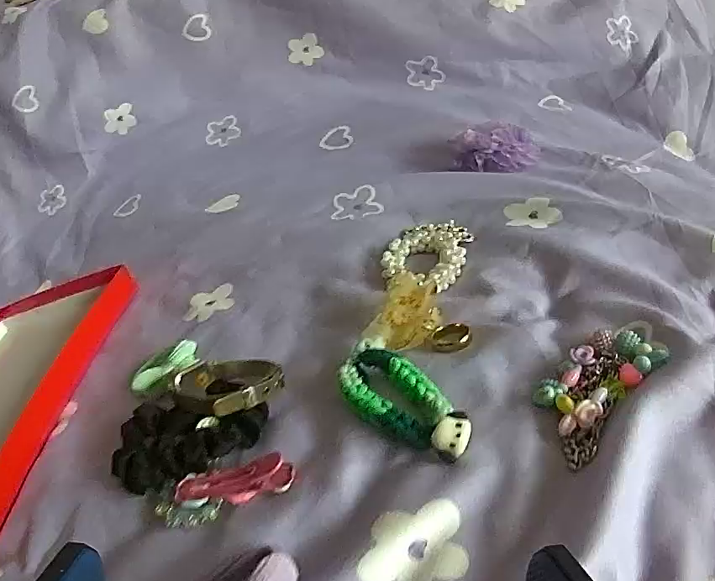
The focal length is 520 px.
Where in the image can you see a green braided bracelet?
(391, 395)

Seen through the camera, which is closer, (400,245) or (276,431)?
(276,431)

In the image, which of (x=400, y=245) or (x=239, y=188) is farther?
(x=239, y=188)

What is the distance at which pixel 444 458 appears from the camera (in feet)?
0.700

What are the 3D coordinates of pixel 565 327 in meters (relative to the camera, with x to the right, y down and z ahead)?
(0.114, 0.016, 0.269)

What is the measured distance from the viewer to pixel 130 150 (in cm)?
59.9

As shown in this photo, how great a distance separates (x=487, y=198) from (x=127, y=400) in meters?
0.304

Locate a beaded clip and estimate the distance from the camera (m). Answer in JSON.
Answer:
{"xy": [596, 385], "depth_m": 0.225}

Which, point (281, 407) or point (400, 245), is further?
point (400, 245)

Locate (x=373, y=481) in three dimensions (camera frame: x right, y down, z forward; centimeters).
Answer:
(0.8, 8.3, 21.4)

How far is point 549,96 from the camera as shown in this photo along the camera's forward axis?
54.1 cm

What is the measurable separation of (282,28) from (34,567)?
60.3cm

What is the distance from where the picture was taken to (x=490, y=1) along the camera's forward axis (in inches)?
20.49

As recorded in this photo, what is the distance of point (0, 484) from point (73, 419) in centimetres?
7.3

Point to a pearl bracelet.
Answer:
[425, 260]

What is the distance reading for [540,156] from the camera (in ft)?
1.427

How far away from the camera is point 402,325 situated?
28.7cm

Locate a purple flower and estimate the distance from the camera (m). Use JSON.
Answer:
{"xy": [491, 149], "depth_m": 0.423}

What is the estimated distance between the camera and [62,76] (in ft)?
1.852

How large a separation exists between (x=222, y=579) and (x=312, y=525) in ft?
0.147

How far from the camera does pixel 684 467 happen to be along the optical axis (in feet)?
0.589
